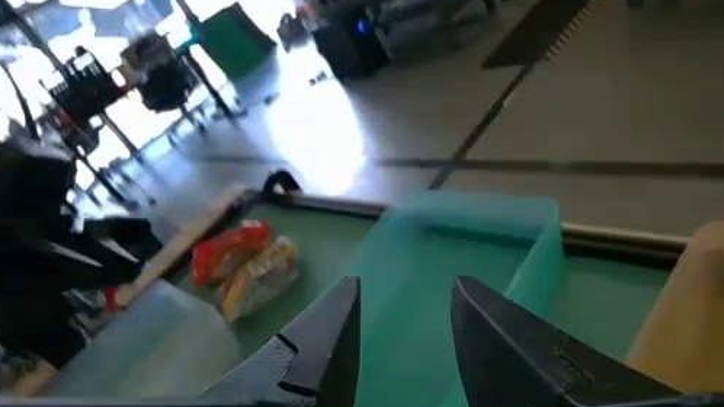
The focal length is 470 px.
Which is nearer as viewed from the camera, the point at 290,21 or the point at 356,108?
the point at 356,108

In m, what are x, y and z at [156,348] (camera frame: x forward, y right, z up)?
(0.533, -0.232, -0.163)

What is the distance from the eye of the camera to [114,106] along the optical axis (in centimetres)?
350.8

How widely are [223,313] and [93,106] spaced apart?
11.160 feet

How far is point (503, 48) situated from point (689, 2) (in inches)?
40.58

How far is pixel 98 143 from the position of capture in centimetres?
346.5

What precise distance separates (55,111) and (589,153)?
3.331 metres

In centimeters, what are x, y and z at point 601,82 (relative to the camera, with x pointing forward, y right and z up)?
(231.1, 116.5, 59.1)

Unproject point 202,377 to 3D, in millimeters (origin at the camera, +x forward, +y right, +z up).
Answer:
(523, -177, -193)

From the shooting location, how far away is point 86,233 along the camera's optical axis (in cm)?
35.7

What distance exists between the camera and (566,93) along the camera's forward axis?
237.1 centimetres

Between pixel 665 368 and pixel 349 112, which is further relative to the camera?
pixel 349 112

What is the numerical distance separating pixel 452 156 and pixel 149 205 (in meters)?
2.498

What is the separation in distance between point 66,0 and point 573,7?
365.9cm

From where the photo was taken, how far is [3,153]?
0.337 metres

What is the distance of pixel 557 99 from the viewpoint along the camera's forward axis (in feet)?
7.793

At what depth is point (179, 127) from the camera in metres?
3.854

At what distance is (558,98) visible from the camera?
7.810 ft

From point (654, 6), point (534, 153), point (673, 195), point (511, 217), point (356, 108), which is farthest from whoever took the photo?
point (356, 108)

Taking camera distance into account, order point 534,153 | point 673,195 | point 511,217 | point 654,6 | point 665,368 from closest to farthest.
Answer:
point 665,368
point 511,217
point 673,195
point 534,153
point 654,6

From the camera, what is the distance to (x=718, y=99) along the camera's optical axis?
5.985ft

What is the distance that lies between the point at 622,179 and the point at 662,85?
666 mm

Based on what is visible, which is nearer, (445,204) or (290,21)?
(445,204)
